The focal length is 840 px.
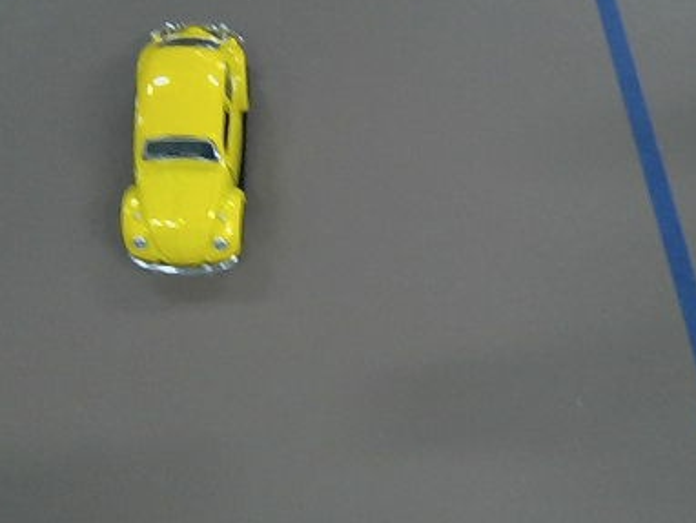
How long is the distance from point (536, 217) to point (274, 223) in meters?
0.12

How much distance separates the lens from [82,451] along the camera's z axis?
1.078 feet

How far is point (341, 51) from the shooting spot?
39.4 centimetres

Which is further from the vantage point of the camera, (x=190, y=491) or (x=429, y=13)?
(x=429, y=13)

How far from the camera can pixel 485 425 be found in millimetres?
336

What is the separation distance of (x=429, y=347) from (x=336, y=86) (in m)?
0.13

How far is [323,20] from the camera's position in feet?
1.31

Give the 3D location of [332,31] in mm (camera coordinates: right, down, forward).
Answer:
(-7, -110, 398)

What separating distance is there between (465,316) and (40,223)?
7.25 inches

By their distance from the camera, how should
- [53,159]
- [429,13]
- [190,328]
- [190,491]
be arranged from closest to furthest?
[190,491], [190,328], [53,159], [429,13]

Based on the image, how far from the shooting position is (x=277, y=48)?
394 mm

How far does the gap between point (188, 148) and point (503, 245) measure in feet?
0.46

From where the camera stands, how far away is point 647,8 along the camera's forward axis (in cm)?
40.8

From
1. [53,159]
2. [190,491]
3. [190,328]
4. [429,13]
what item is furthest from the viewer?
[429,13]

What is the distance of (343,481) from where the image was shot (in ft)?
1.07

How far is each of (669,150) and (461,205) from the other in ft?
0.33

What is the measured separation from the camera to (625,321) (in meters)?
0.35

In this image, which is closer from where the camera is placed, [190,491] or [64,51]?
[190,491]

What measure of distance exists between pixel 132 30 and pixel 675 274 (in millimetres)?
271

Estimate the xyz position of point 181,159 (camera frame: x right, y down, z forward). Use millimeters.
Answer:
(-67, -41, 337)

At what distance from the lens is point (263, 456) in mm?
330

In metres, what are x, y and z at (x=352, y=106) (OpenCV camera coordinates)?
(0.002, -0.071, 0.384)
